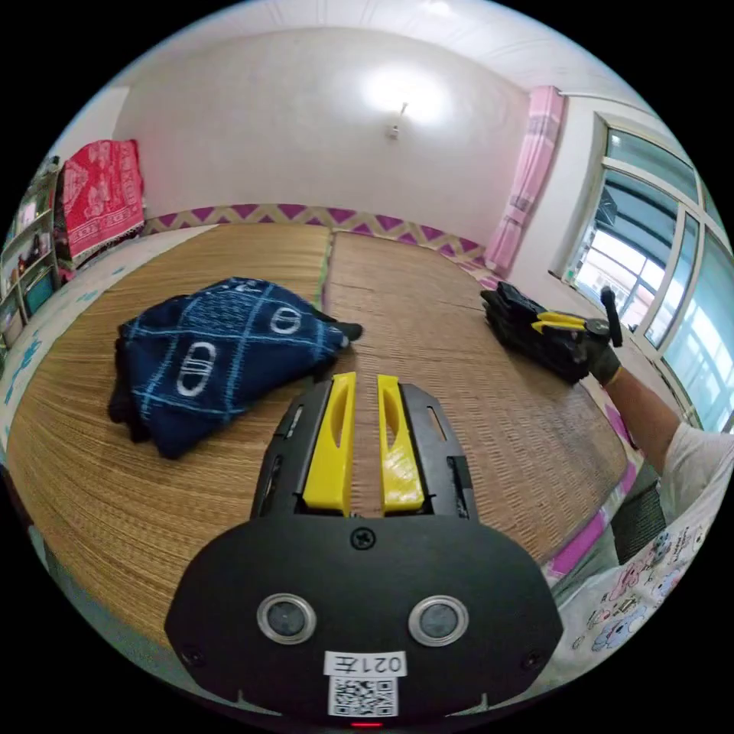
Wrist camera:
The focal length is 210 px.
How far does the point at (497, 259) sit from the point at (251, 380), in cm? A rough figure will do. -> roughly 223 cm
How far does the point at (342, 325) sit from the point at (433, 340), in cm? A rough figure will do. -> roughly 27 cm
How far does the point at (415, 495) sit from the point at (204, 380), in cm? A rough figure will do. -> roughly 30 cm
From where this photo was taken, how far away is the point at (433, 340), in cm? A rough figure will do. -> Approximately 57 cm.
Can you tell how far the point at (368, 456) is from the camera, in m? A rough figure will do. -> Depth: 0.30 m.
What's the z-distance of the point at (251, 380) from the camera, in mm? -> It's roughly 270 mm from the lens.
